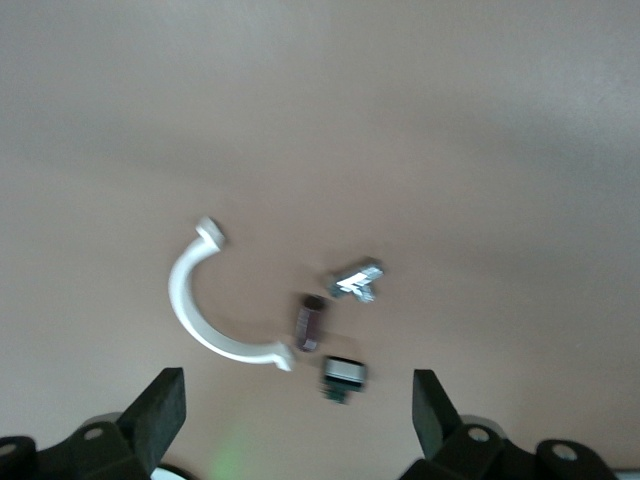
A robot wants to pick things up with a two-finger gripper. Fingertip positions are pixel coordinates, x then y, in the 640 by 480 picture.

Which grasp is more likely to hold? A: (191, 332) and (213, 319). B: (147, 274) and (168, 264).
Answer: A

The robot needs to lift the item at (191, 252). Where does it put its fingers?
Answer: [[173, 311], [203, 299]]

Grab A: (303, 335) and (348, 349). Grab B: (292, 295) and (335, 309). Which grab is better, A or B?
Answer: B

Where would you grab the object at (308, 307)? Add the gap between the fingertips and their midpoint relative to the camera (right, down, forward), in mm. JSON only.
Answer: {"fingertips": [[292, 316], [329, 322]], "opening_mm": 44, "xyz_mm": [-14, 87, 447]}

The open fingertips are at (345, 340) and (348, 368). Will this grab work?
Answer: No

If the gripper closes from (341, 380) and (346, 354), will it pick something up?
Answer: Yes

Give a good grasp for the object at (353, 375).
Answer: [[313, 365], [374, 369]]

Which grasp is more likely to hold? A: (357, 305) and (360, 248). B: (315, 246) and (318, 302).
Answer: A

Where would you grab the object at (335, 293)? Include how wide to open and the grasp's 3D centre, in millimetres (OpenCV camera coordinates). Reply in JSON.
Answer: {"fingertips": [[347, 304], [362, 249]], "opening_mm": 72, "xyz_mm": [34, 36, 420]}

